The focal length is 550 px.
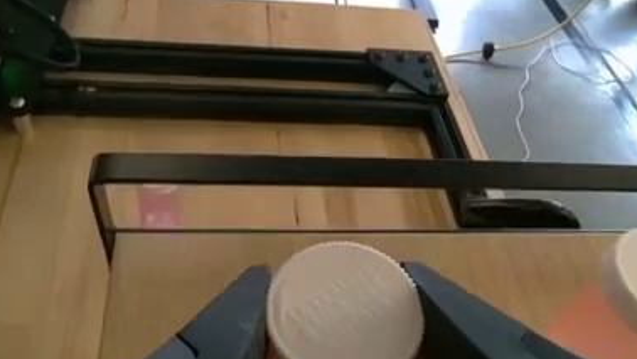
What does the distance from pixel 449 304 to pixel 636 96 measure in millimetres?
2352

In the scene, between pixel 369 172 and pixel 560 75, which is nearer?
pixel 369 172

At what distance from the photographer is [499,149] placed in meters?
1.784

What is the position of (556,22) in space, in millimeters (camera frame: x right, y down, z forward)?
(1002, -661, 2369)

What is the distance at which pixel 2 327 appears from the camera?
28.6 cm

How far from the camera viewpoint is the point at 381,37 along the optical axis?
1.753ft

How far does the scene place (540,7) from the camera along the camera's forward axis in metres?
2.435

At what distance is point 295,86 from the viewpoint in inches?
18.20

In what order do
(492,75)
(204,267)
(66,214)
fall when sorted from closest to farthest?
(204,267)
(66,214)
(492,75)

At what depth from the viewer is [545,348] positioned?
72mm

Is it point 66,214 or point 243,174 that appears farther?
point 66,214

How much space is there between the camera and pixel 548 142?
6.045 feet

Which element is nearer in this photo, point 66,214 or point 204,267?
point 204,267

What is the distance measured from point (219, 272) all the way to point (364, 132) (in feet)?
0.955

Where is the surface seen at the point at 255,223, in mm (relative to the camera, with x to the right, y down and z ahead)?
(-43, 29, 363)

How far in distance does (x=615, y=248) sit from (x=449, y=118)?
335 mm

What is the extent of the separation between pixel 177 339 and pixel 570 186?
0.140m

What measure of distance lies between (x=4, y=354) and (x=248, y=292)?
25.5 centimetres

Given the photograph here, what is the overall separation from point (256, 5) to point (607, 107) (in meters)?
1.858

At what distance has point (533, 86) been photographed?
2041mm

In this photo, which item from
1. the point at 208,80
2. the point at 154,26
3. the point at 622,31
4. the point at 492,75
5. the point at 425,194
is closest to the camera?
the point at 425,194

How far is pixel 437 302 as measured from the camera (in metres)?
0.087

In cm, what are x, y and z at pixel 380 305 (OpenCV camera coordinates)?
(1.0, 2.1, 8.9)
